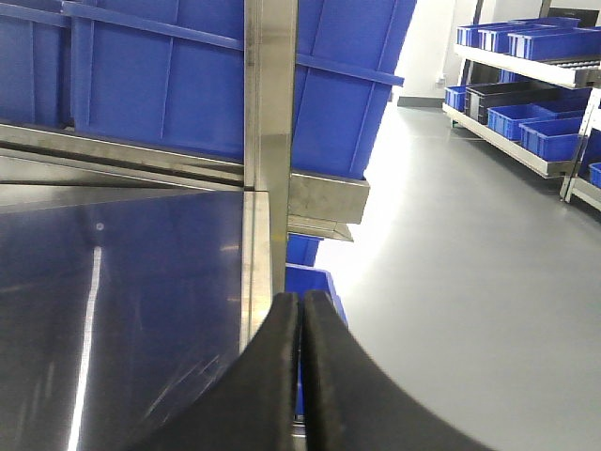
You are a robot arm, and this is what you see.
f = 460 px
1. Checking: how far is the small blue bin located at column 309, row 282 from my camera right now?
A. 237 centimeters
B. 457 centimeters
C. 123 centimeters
C
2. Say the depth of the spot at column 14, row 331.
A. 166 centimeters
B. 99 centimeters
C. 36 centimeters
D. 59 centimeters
C
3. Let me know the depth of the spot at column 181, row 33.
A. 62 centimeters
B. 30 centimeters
A
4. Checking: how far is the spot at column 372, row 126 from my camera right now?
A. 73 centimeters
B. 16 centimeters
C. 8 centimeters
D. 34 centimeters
A
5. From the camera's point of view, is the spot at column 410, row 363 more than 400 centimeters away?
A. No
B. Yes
A
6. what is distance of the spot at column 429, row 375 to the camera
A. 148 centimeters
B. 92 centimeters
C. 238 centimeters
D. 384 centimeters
A
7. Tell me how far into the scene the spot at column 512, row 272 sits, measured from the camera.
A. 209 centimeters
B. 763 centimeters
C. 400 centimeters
A
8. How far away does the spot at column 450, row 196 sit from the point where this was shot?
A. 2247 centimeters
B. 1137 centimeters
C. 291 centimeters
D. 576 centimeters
C
